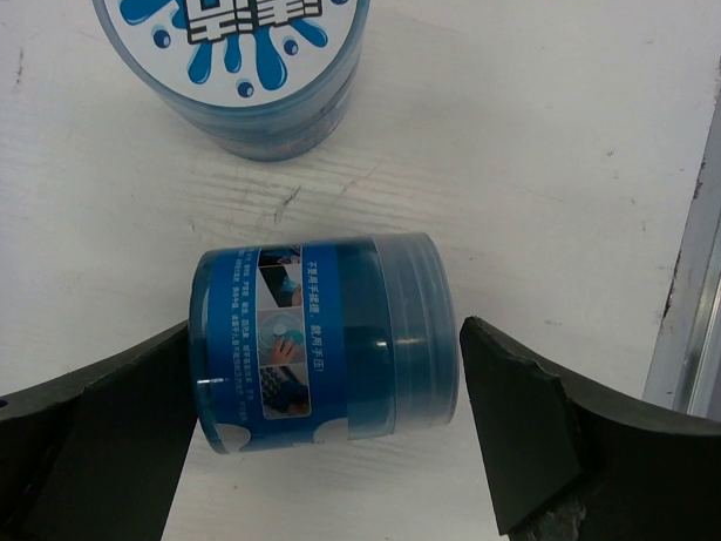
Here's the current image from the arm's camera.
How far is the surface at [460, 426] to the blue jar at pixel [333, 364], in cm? 9.7 centimetres
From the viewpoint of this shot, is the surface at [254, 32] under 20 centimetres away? yep
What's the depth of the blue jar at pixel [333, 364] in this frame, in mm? 119 millimetres
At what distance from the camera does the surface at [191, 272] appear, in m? 0.176 metres
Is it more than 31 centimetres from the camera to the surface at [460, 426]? nope
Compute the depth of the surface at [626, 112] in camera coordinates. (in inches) 7.4 inches
